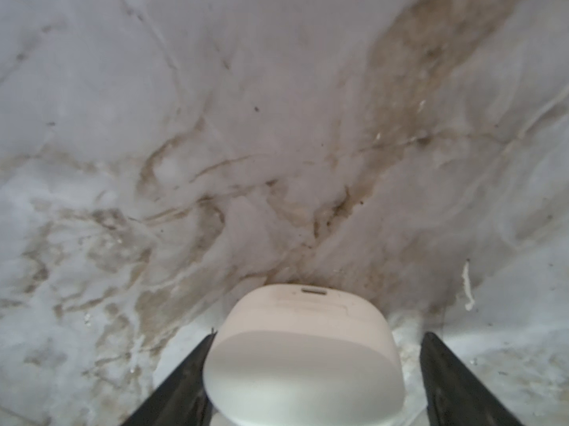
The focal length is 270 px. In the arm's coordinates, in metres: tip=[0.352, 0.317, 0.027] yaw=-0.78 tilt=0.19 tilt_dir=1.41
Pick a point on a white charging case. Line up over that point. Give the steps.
White charging case: at (301, 369)
Going straight down, the gripper lands at: (317, 348)
Gap right in the image ≈ -0.003 m
Gap up in the image ≈ 0.011 m (measured in the arm's xy plane; from this camera angle, the point appears below the landing spot)
Image right, in the arm's axes = (cos(yaw), sin(yaw)) = (cos(-0.78), sin(-0.78)) = (0.711, -0.703)
Image up, in the arm's axes = (-sin(yaw), cos(yaw)) = (0.703, 0.711)
Move = gap right × image right + gap up × image up = -0.003 × (0.711, -0.703) + 0.011 × (0.703, 0.711) = (0.006, 0.010) m
Target = tip + move = (0.352, 0.317) + (0.006, 0.010) = (0.358, 0.327) m
Distance to move = √(0.006² + 0.010²) = 0.012 m
Lined up before the move (within 0.02 m)? 0.012 < 0.02, so yes
